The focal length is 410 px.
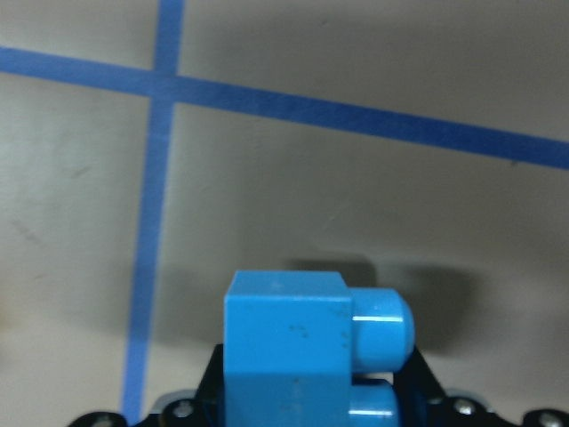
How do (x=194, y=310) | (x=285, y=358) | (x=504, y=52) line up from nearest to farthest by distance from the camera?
(x=285, y=358) < (x=504, y=52) < (x=194, y=310)

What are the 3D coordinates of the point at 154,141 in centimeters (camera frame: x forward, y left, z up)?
(16.2, 5.2, 2.9)

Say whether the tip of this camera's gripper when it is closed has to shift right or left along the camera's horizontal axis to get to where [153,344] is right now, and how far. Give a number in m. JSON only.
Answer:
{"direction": "left", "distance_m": 0.069}

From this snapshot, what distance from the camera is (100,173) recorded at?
6.52 inches

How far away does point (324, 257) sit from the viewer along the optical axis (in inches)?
6.40

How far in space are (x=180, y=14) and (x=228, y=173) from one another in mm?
62

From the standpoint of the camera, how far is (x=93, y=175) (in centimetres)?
16.6

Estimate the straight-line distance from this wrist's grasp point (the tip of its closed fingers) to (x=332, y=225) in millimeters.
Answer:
54

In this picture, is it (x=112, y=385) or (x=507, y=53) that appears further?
(x=112, y=385)

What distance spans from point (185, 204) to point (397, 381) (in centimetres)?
10.2

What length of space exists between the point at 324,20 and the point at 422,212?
3.15 inches

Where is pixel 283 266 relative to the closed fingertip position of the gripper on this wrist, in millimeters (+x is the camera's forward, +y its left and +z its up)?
(4, 14, 37)

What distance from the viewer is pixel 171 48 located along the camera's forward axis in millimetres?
157

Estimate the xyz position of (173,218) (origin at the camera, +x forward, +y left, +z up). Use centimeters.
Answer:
(16.6, 4.5, -0.1)

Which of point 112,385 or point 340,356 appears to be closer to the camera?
point 340,356

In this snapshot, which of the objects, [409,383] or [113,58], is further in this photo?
[113,58]

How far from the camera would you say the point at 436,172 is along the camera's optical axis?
155 mm

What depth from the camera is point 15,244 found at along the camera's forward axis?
0.567ft

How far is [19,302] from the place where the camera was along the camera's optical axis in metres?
0.177

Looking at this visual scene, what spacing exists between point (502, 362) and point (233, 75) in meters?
0.154

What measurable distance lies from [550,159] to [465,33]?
5.6cm

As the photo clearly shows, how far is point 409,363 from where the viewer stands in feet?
0.449

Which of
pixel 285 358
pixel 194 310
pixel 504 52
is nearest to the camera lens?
pixel 285 358

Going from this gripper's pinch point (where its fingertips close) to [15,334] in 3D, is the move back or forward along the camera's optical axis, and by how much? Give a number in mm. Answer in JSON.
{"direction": "forward", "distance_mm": 19}

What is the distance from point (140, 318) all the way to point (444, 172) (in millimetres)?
135

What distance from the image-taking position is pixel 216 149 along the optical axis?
16.1cm

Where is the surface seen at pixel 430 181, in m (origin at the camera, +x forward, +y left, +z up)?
(0.155, -0.054, 0.013)
